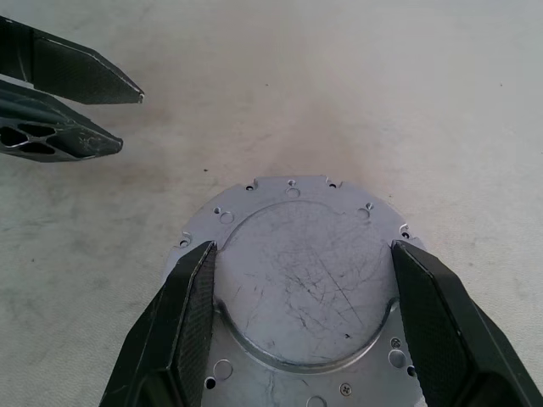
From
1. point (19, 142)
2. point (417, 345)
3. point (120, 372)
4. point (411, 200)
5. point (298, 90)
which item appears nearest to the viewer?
point (120, 372)

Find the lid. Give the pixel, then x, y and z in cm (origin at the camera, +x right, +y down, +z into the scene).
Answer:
(305,281), at (1.1, 2.3, 9.8)

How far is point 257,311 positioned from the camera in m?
0.093

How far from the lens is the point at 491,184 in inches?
6.04

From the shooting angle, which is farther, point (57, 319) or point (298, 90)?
point (298, 90)

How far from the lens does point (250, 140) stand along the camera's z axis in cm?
17.3

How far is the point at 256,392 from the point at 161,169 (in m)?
0.113

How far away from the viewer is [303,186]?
0.399ft

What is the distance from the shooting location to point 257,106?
0.609 ft

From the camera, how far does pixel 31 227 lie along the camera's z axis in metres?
0.147

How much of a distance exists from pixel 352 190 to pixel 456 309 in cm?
5.9

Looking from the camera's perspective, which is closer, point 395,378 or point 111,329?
point 395,378

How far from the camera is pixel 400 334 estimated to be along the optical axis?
9.2 cm

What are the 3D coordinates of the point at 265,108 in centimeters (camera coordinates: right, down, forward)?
(-0.1, -5.2, 18.4)

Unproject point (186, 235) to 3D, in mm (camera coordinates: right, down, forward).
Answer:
(-27, 11, 113)

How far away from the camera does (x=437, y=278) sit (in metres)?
0.078

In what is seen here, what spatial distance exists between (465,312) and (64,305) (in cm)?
13.4

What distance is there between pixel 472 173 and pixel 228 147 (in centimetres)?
11.8
